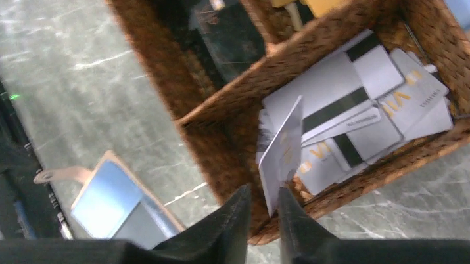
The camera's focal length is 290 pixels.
* **the card seen at (407,103) approach depth from fingertips:** 10cm.
* **fingertip-to-card seen at (407,103) lateral offset:** Right 11cm.
